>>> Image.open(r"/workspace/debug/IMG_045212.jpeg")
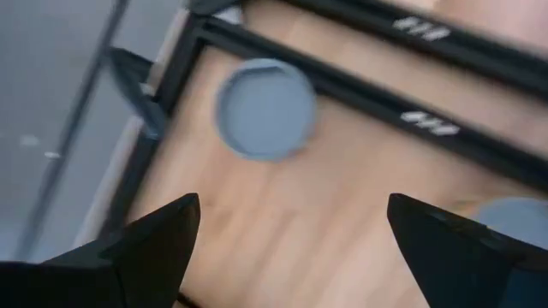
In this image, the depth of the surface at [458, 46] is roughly 19.3cm.
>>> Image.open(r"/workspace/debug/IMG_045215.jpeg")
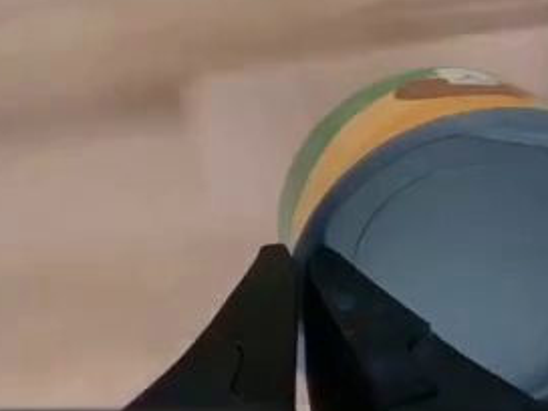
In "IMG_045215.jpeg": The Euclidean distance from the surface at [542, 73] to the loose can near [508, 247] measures 8.7cm.
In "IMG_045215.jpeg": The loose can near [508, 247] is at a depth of 12.7cm.
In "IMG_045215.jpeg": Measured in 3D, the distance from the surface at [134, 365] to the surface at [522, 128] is 15.5cm.
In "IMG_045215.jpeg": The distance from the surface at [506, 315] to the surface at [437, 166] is 3.4cm.
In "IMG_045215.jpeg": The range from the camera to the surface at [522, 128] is 11.5cm.
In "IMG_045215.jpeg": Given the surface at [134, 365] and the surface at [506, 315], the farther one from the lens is the surface at [134, 365].
